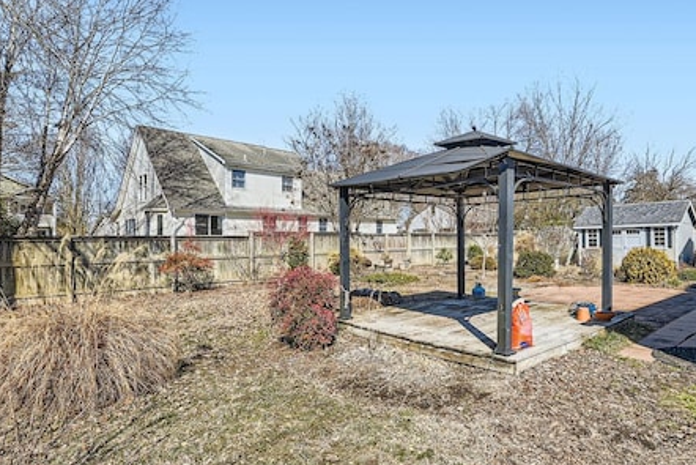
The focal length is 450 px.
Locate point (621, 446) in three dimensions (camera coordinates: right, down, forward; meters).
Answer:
(2.16, 1.69, 3.27)

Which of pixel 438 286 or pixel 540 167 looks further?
pixel 438 286

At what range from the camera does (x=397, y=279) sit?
1297 centimetres

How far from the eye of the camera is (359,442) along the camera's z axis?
3709mm

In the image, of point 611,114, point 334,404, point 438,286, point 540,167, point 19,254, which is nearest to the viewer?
point 334,404

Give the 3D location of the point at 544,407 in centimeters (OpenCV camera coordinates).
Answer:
(191, 169, 411)

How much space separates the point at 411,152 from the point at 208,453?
2647 cm

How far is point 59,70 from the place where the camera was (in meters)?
11.4

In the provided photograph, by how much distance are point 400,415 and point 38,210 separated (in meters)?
11.6

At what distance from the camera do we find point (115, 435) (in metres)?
4.16

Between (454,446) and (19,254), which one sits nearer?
(454,446)

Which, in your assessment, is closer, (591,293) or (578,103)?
(591,293)

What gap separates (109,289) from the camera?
5.49 m

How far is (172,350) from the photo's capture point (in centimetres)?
546

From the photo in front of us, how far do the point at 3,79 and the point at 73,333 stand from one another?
8.37 m

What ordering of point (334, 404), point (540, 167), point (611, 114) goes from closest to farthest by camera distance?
1. point (334, 404)
2. point (540, 167)
3. point (611, 114)

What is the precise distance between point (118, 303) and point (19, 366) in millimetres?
1095

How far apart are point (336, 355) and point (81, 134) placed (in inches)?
372

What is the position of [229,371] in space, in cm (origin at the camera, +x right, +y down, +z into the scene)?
(-141, 170, 580)

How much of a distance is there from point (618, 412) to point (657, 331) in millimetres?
3863

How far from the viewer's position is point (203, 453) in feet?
12.3

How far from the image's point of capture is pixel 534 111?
867 inches

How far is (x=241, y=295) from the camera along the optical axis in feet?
37.3
